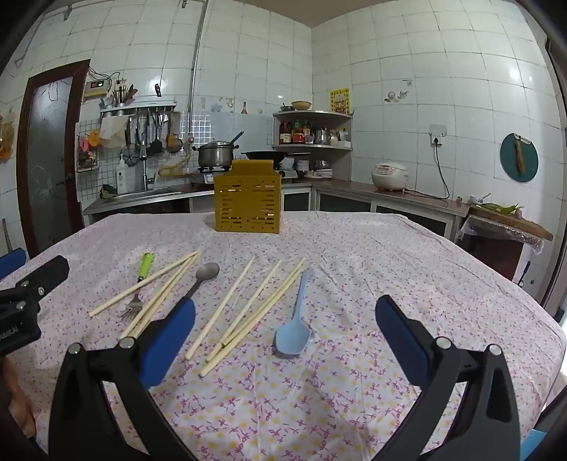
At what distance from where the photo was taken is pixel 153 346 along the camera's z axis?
6.0 cm

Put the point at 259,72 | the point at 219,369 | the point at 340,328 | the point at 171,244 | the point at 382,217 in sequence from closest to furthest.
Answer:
the point at 219,369 < the point at 340,328 < the point at 171,244 < the point at 382,217 < the point at 259,72

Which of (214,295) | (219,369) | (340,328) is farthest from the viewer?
(214,295)

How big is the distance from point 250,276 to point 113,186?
61.14 inches

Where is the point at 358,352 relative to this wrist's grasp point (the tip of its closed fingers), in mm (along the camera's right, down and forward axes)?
(68, 75, 45)

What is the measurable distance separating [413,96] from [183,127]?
1861mm

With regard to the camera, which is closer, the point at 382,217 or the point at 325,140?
the point at 382,217

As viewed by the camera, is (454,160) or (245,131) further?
(245,131)

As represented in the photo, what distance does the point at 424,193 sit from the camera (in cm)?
144.3

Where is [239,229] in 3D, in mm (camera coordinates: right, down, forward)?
(-104, -9, 501)

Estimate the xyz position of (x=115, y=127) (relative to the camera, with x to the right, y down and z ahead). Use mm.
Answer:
(-1111, -694, 987)

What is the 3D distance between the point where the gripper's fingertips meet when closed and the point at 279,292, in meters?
0.146

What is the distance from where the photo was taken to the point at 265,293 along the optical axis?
0.274m

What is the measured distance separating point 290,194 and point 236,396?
57.05 inches

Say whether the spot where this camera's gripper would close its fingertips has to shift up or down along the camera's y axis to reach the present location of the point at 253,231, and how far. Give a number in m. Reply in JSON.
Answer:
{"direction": "up", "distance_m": 0.039}

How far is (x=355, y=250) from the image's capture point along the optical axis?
0.408 m

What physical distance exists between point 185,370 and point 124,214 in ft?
2.274

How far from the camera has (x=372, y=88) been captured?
1.546 meters

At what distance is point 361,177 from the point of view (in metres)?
1.889

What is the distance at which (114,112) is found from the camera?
39.03 inches

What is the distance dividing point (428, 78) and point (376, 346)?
6.410 feet

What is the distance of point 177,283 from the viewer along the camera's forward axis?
0.276 m

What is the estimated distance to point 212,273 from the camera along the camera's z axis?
0.984ft

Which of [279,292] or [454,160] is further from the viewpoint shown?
[454,160]

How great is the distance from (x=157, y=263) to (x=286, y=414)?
31.4 cm

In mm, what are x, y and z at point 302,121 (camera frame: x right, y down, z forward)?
(181, -1071, 1911)

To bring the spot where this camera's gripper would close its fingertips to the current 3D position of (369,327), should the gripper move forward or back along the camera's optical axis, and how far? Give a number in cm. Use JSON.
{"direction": "forward", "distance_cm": 7.3}
